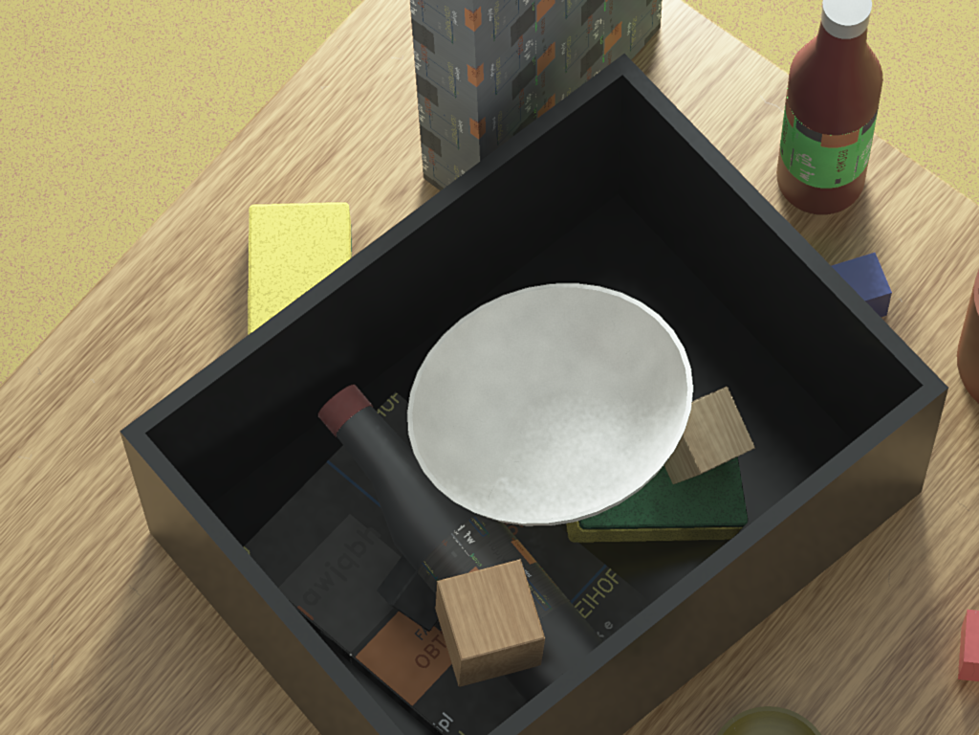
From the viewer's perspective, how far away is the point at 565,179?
7.369 ft

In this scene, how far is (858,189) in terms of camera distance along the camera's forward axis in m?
2.314

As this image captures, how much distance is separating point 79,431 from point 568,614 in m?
0.375

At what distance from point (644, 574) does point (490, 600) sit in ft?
0.675

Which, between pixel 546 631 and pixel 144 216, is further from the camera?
pixel 144 216

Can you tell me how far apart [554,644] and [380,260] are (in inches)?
10.22

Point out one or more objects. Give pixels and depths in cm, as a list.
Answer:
- bottle (830, 112): 219.7 cm
- bowl (550, 404): 216.6 cm

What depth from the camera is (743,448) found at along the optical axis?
217.7 cm

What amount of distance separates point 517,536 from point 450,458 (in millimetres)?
103

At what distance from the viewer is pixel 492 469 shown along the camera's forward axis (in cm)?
214.5

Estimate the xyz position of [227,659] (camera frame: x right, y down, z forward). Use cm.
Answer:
(-16.7, 18.6, 220.7)

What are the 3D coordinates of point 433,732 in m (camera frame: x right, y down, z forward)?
(-0.035, 0.229, 2.179)

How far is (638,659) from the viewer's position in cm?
206.8

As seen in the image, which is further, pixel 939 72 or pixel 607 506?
pixel 939 72

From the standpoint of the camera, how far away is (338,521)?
7.289 ft

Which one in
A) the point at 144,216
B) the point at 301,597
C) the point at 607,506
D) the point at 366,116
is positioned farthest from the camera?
the point at 144,216

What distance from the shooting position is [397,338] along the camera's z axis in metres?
2.253

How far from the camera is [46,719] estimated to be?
2193 millimetres
